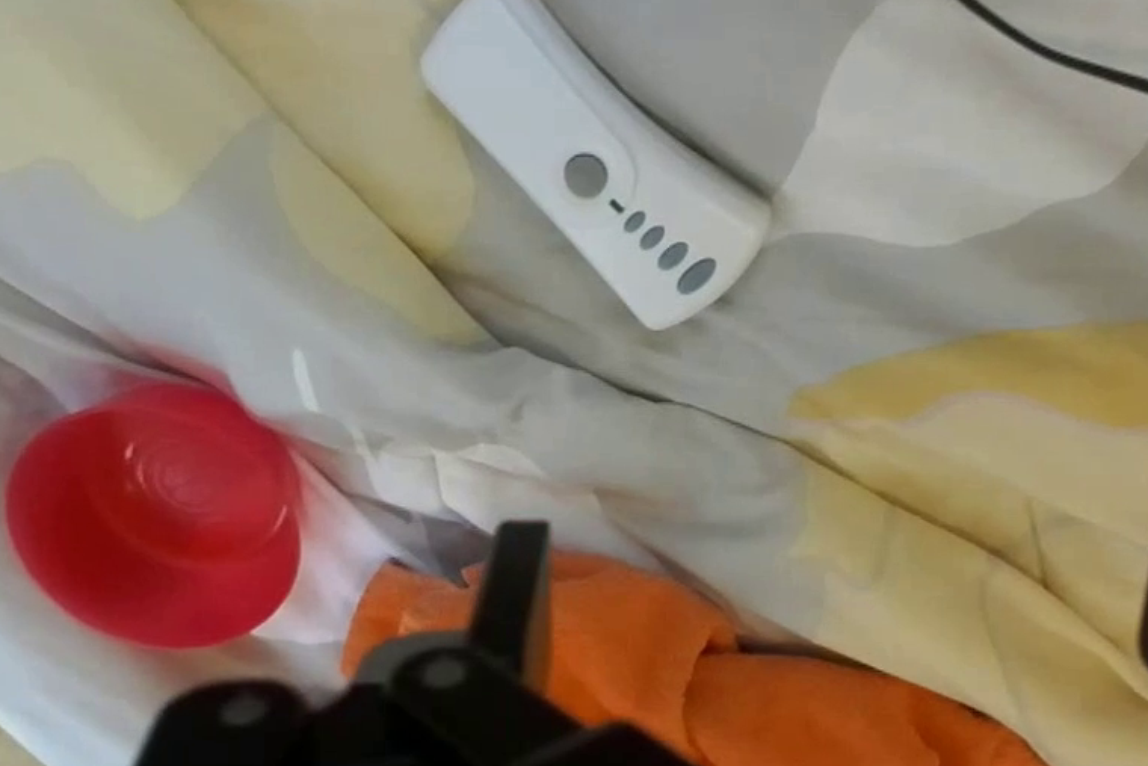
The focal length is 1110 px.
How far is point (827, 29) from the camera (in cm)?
34.6
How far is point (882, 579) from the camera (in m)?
0.439
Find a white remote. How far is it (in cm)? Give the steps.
Location: (598, 150)
Opposite edges: (443, 23), (730, 287)
Span in the image = √((730 − 443)² + (287 − 23)²) = 390 px
Real span ≈ 13.0 cm
Distance from the camera = focal length × real span ÷ span in the image = 1110 × 13.0 ÷ 390 = 37.0 cm
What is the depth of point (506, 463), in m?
0.450
